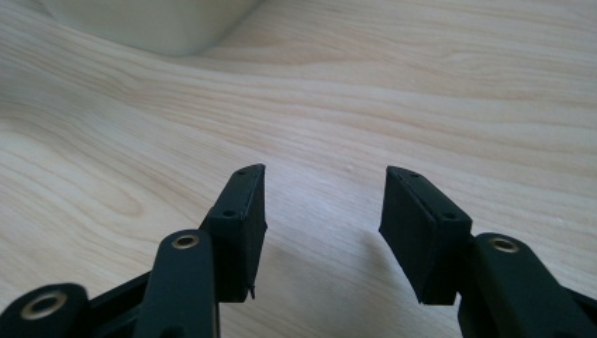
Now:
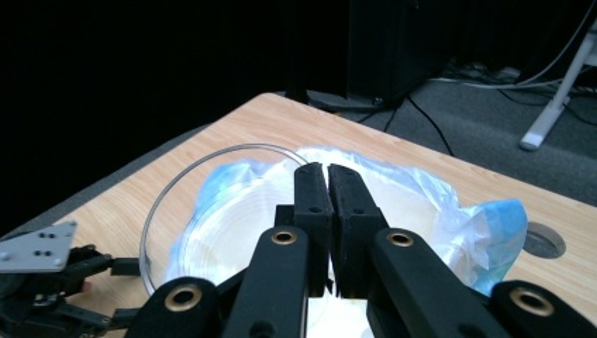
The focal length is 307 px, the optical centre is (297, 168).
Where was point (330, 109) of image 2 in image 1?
out of view
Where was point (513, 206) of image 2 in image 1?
out of view
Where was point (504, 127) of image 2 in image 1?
out of view
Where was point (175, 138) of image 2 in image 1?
out of view
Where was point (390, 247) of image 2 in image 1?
on the gripper
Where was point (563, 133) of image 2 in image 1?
out of view
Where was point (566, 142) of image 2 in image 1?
out of view
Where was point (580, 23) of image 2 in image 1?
out of view
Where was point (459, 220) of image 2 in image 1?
out of view
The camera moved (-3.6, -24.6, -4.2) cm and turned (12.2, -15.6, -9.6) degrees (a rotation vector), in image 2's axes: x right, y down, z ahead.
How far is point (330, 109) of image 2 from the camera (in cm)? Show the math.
Match in image 1: out of view, so can't triangulate
Depth by eye ≈ 175.8 cm
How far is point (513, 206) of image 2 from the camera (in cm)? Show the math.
Match in image 1: out of view, so can't triangulate
Depth by eye ≈ 18.9 cm
